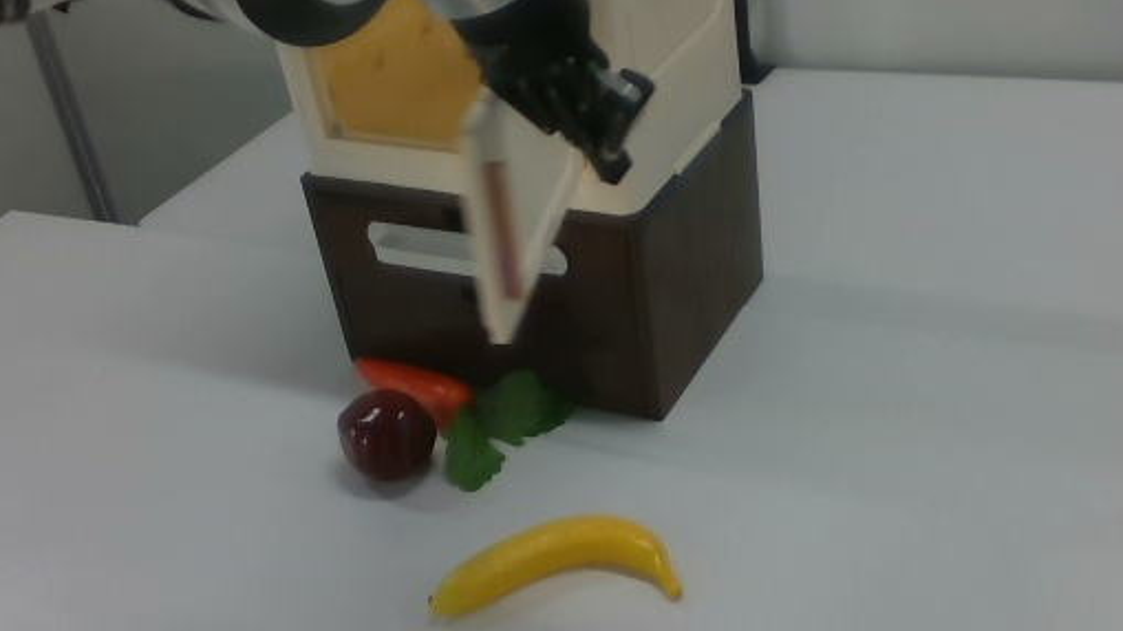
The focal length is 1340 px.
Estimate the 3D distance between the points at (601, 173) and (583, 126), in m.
0.06
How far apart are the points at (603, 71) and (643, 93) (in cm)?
2.6
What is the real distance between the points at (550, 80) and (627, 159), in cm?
9.4
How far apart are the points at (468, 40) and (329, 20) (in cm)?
13.8
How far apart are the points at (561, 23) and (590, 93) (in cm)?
5.3
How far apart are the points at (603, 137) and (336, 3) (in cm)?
23.6
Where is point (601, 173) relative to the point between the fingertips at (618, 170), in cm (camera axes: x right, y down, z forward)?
-1.2, 0.3, -1.0
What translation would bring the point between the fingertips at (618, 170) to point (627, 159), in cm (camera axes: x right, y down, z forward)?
0.5, -0.5, -1.7
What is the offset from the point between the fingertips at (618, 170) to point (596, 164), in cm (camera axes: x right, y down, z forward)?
-1.5, -0.2, -1.7
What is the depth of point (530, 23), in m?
0.72
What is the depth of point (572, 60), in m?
0.76
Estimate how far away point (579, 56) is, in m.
0.75
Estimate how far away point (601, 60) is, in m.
0.77
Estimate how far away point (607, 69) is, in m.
0.77
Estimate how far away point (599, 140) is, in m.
0.82
